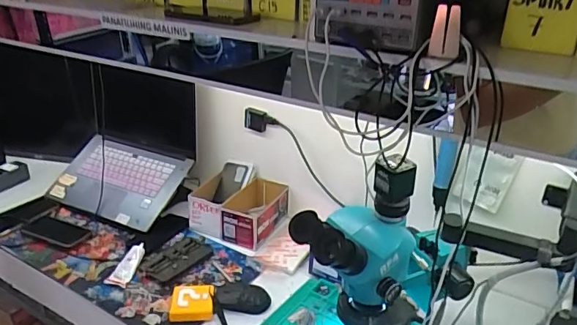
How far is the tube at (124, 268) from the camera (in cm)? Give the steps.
Edges: (143, 242), (109, 284)
Actual size ≈ 11.5 cm
Size in pixels = √((143 - 109)² + (284 - 242)²) = 54 px
Focal length ≈ 480 px
Depth = focal length × actual size / size in pixels = 480 × 11.5 / 54 = 102.2 cm
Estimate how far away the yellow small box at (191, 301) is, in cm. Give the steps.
Edges: (169, 304), (213, 304)
Actual size ≈ 8.6 cm
Size in pixels = 213 - 169 = 44 px
Depth = focal length × actual size / size in pixels = 480 × 8.6 / 44 = 93.8 cm
